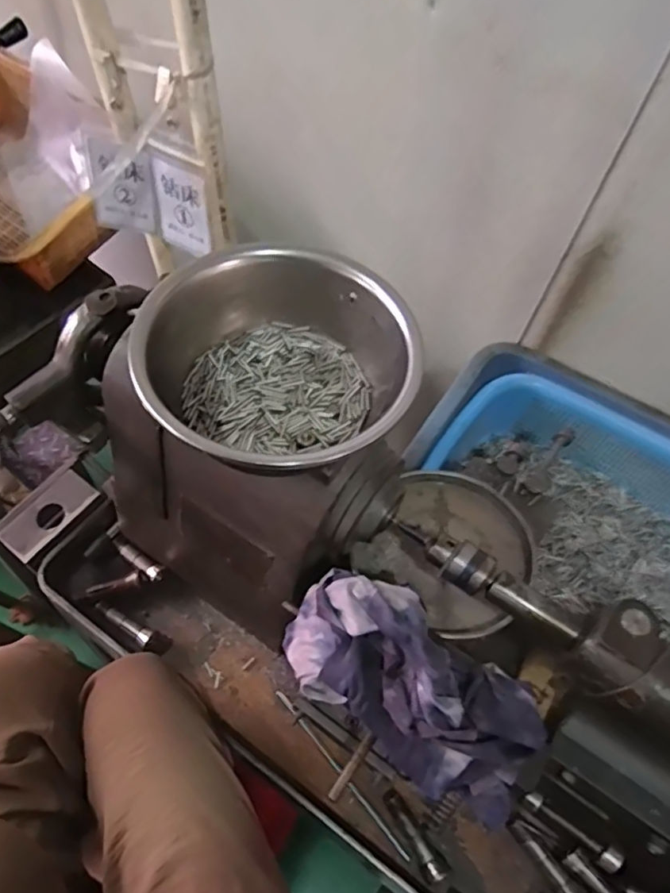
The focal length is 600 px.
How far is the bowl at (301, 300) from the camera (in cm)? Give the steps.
Edge pixels: (127, 358), (421, 358)
Real size ≈ 19.7 cm
Size in pixels = 421 - 127 = 294 px
Depth = focal length · real size / size in pixels = 600 · 19.7 / 294 = 40.2 cm
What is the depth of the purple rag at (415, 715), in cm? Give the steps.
Edge pixels: (306, 596), (517, 776)
Real size ≈ 18.4 cm
Size in pixels = √((517 - 306)² + (776 - 596)²) = 277 px
Depth = focal length · real size / size in pixels = 600 · 18.4 / 277 = 39.9 cm
